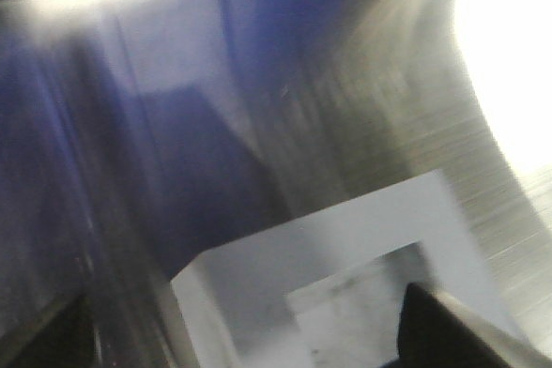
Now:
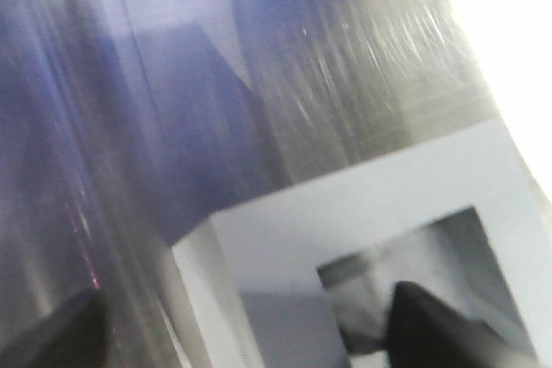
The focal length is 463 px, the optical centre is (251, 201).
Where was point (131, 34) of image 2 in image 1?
[137, 96]
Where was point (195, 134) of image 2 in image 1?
[190, 181]
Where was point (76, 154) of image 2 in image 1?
[86, 201]
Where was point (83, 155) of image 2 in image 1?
[92, 201]
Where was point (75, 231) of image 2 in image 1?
[85, 268]
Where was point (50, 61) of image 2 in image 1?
[65, 121]
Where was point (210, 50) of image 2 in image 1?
[203, 108]
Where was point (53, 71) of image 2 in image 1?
[67, 130]
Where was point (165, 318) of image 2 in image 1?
[163, 345]
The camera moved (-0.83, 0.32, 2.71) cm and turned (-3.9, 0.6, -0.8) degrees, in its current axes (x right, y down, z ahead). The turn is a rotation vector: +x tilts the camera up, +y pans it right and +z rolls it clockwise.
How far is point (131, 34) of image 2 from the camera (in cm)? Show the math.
Same point in image 1: (137, 96)
Lens distortion: small
Corrected for the turn = (137, 96) rotated by (3.9, -0.6, 0.8) degrees = (131, 60)
Shift in y = 60 - 34 = 26 px
Pixels from centre = 60 - 201 = -141 px
Depth = (focal length · move down - pixels from centre · move ahead) / shift = (463 · 0.32 - (-141) · 2.71) / 26 = (148.16 - (-382.11)) / 26 = 530.27 / 26 = 20.4 cm
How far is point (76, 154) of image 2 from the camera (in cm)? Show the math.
Same point in image 1: (86, 201)
Lens distortion: small
Corrected for the turn = (86, 201) rotated by (3.9, -0.6, 0.8) degrees = (80, 167)
Shift in y = 167 - 154 = 13 px
Pixels from centre = 167 - 201 = -34 px
Depth = (focal length · move down - pixels from centre · move ahead) / shift = (463 · 0.32 - (-34) · 2.71) / 13 = (148.16 - (-92.14)) / 13 = 240.3 / 13 = 18.5 cm
